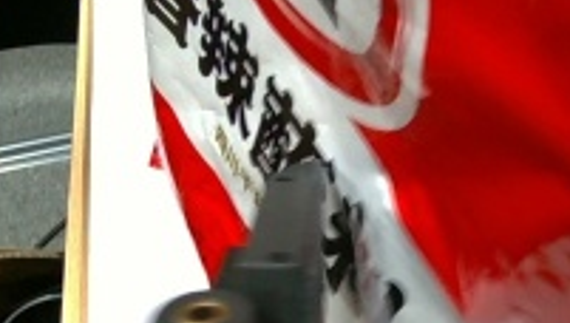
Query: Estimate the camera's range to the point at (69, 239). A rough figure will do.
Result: 0.29 m.
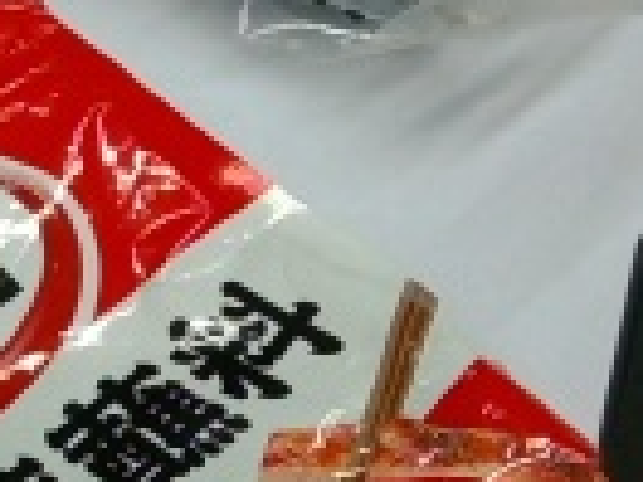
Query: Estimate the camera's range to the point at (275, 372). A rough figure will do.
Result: 0.18 m.
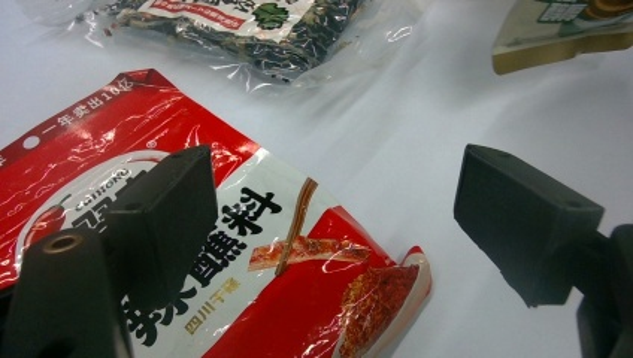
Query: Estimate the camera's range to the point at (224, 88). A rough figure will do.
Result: 0.22 m.
